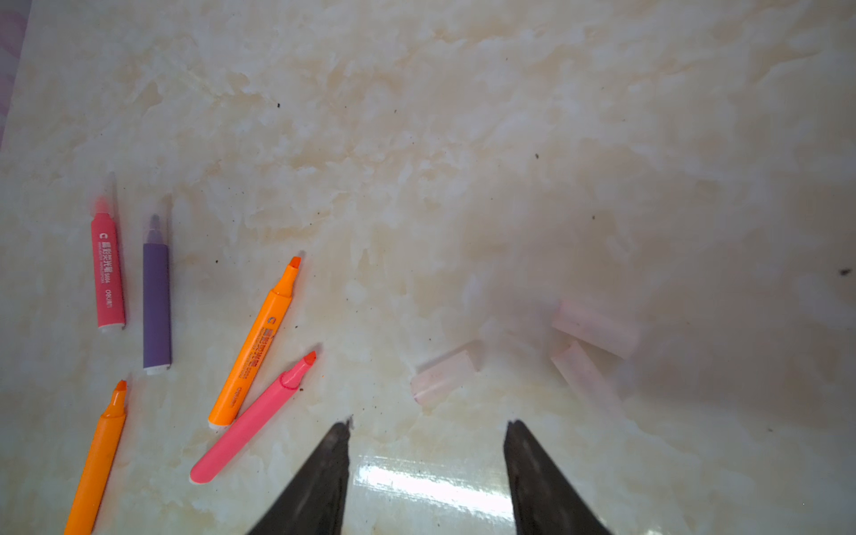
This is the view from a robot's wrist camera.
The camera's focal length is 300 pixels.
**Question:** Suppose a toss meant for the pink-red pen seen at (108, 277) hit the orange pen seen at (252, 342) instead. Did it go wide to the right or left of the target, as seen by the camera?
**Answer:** right

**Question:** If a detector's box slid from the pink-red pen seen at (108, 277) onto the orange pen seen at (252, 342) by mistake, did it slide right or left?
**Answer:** right

